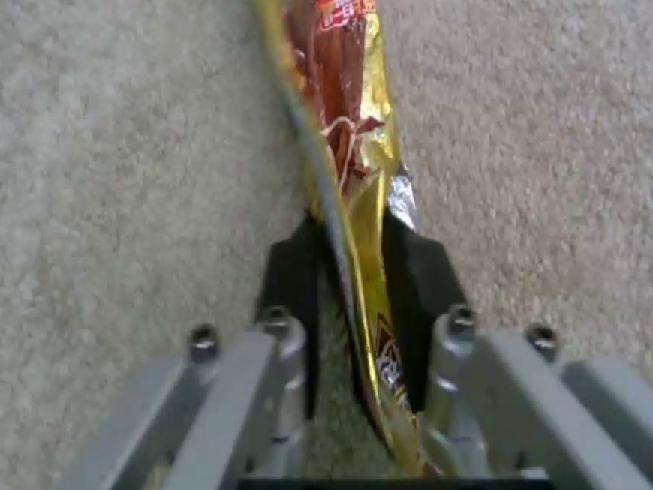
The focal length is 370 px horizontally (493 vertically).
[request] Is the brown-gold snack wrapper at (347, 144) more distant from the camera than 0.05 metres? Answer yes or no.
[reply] yes
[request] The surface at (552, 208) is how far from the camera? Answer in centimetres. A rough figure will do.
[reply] around 14 centimetres
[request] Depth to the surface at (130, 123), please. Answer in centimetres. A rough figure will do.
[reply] around 13 centimetres
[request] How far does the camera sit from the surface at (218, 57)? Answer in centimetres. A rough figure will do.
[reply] around 14 centimetres
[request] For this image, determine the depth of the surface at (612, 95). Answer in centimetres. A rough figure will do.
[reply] around 16 centimetres
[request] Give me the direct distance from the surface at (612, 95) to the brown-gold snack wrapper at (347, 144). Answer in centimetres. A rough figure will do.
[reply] around 13 centimetres
